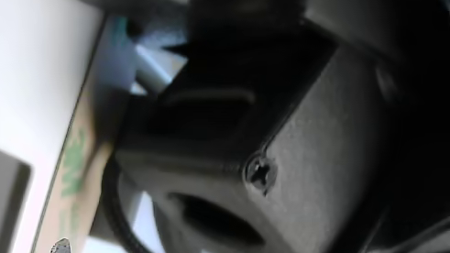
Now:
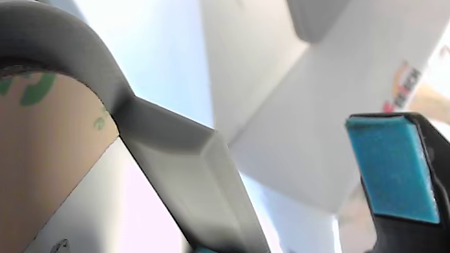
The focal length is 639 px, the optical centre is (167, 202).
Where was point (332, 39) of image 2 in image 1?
out of view
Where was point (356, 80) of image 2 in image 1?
out of view
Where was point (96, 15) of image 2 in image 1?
out of view
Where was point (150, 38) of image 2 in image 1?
out of view
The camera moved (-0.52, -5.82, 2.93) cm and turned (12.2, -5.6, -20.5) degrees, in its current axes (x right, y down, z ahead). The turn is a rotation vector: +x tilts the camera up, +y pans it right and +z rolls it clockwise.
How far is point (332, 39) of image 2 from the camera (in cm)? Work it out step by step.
Match in image 1: out of view, so can't triangulate
Depth ≈ 35.2 cm
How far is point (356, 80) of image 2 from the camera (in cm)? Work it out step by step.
Match in image 1: out of view, so can't triangulate
Depth ≈ 33.3 cm
